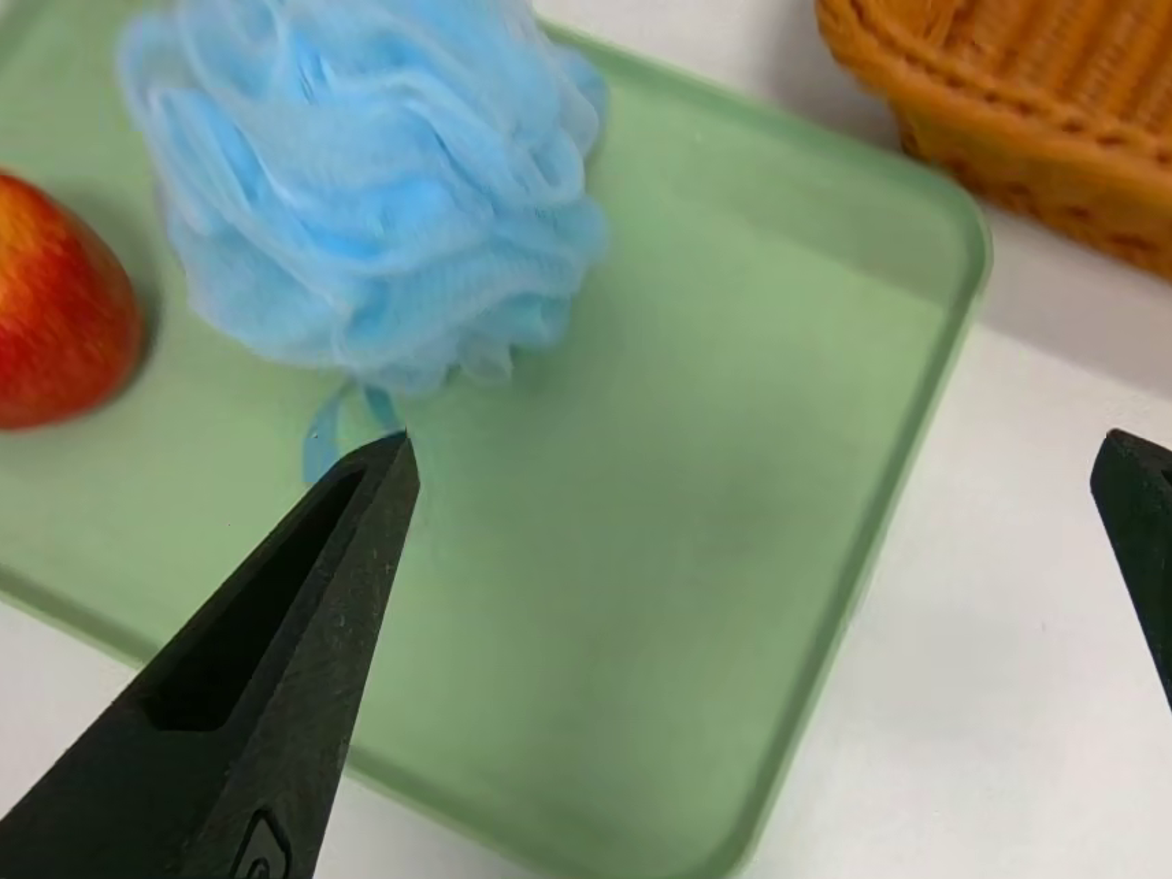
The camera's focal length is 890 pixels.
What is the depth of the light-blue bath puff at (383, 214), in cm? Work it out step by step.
Real span ≈ 12.0 cm
Endpoints: (163, 214), (601, 214)
Apparent span = 601 − 163 = 438 px
Depth = focal length × real span / apparent span = 890 × 12.0 / 438 = 24.4 cm
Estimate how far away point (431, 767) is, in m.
0.28
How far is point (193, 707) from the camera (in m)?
0.08
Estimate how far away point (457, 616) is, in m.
0.29
